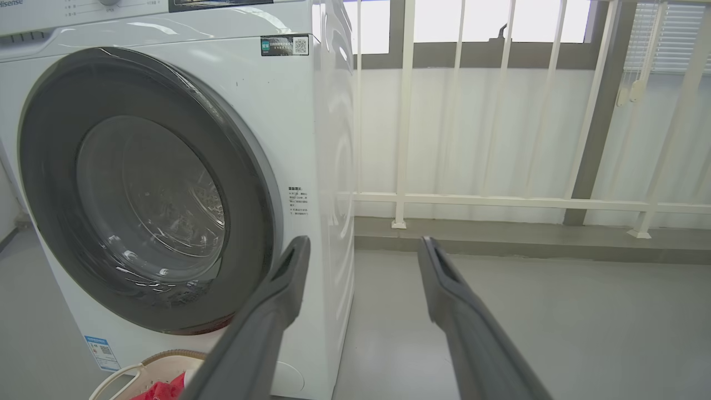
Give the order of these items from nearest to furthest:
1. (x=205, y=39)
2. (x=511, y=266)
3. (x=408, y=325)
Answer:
(x=205, y=39), (x=408, y=325), (x=511, y=266)

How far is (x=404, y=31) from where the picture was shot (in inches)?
42.66

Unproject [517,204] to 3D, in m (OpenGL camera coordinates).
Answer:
(0.753, -0.028, -1.243)

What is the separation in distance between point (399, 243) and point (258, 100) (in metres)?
0.963

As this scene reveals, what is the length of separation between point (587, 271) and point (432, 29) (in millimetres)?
1162

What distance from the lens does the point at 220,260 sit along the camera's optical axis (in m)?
0.462

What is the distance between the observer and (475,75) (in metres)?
1.149

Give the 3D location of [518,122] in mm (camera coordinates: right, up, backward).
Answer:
(726, 333, -1186)

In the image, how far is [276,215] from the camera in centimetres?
41.1

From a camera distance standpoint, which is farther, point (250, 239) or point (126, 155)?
point (126, 155)

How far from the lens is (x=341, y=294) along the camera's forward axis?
0.632 metres

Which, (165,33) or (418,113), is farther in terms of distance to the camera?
(418,113)

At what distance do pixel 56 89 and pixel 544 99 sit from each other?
1488mm

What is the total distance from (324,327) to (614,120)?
1.412m

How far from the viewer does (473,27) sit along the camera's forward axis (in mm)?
1081

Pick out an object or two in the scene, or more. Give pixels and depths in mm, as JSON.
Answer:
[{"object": "pale ribbed panel", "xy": [489, 127], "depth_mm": 1203}, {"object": "dark upright post", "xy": [596, 127], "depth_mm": 1128}]

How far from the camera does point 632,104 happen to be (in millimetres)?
1059

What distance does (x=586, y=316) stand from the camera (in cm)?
82.5
